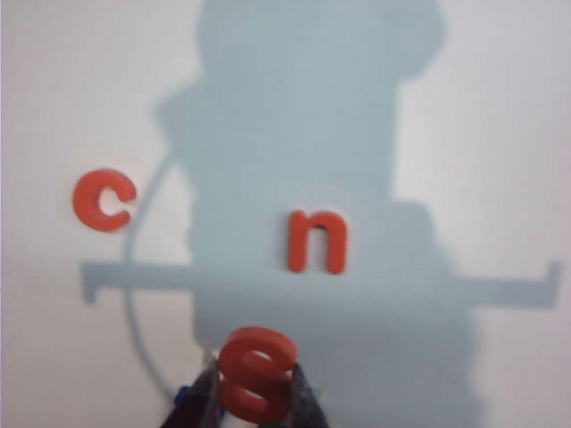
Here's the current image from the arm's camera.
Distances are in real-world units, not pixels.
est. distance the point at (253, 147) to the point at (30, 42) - 91 mm
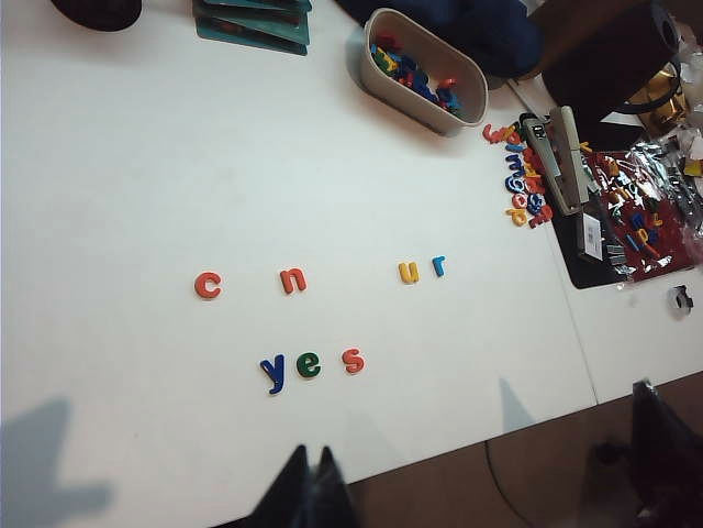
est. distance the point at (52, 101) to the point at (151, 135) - 84 mm
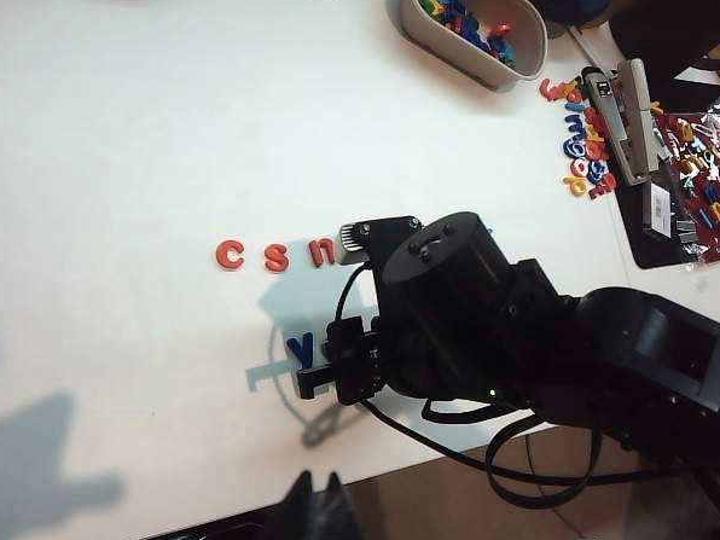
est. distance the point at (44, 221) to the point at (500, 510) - 1337 mm
